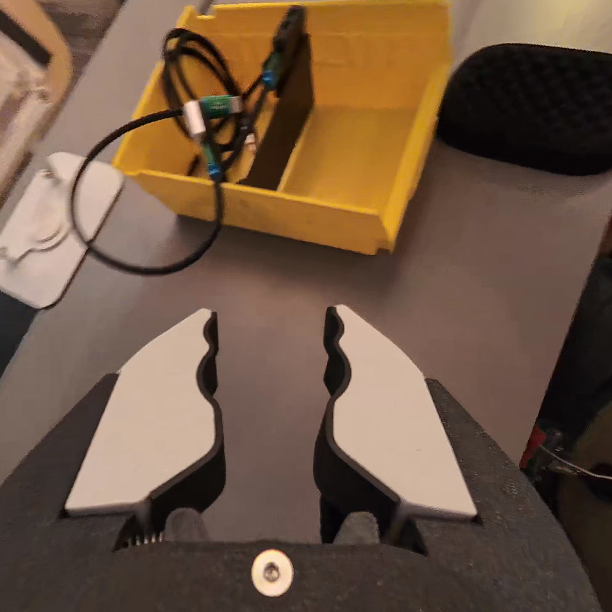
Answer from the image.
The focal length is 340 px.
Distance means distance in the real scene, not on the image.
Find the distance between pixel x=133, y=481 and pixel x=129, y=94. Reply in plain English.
Around 64 cm.

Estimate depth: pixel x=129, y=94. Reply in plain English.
54 cm.

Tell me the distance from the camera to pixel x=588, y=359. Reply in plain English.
Roughly 43 cm.

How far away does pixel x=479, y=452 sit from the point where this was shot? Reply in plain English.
About 7 cm from the camera.

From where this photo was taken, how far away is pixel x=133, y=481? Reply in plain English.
6 cm or so.

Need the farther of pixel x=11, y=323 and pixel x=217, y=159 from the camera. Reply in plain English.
That's pixel x=11, y=323.

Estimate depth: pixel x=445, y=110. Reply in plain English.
Its depth is about 40 cm.

